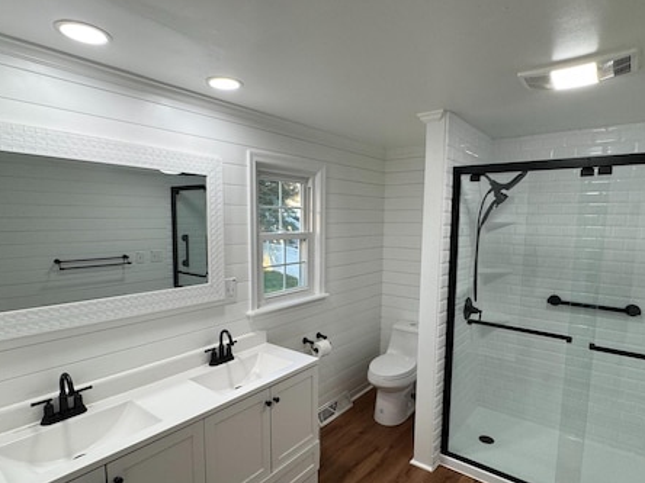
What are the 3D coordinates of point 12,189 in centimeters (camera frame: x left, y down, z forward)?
(120, -20, 153)

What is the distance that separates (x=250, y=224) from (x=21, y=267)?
1.15 meters

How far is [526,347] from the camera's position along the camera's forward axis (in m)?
2.80

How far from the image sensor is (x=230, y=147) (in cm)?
228

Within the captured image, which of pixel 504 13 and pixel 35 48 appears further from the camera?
pixel 35 48

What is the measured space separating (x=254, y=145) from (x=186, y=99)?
0.48 meters

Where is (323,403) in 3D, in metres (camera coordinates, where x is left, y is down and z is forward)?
(-0.01, 1.34, 2.99)

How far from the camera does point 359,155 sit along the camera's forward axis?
3262mm

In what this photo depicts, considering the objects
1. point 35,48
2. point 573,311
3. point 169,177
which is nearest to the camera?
point 35,48

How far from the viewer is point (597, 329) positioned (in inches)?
91.6

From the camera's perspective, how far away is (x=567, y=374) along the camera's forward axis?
2.44 metres

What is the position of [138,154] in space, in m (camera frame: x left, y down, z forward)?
(0.88, -0.41, 1.87)

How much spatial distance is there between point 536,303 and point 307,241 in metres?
1.83

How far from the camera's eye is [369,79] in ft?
6.03

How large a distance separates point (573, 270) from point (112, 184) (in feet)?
9.64

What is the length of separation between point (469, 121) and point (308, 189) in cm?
124

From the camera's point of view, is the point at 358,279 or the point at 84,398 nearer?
the point at 84,398

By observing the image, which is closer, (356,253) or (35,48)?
(35,48)

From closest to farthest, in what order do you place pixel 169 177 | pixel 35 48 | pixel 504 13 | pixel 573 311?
pixel 504 13 → pixel 35 48 → pixel 169 177 → pixel 573 311

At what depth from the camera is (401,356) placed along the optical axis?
3162 millimetres

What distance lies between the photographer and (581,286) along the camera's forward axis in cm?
259

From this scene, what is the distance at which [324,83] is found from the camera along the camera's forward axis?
6.24 ft

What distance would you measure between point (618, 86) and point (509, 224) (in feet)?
3.68
